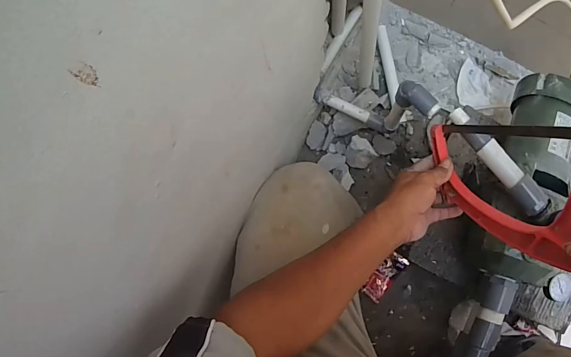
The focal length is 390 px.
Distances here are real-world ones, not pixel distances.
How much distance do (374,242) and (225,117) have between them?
0.712ft

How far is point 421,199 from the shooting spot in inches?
18.22

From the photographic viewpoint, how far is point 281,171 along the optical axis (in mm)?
656

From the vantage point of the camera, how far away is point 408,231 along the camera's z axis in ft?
1.515

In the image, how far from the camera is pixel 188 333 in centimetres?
32.0

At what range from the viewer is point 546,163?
0.509m

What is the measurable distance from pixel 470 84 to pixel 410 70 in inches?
5.46

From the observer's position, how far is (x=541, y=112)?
0.536 meters

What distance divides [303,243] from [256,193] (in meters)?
0.121

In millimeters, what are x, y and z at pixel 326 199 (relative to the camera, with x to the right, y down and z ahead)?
(63, 33, 606)

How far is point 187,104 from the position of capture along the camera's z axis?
0.305 m

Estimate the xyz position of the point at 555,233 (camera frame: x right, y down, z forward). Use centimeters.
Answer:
(24.5, 5.5, 29.7)

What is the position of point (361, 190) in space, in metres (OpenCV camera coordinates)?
(0.160, 0.026, 0.810)

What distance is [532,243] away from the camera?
0.331 metres

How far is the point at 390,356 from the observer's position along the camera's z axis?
0.757 meters
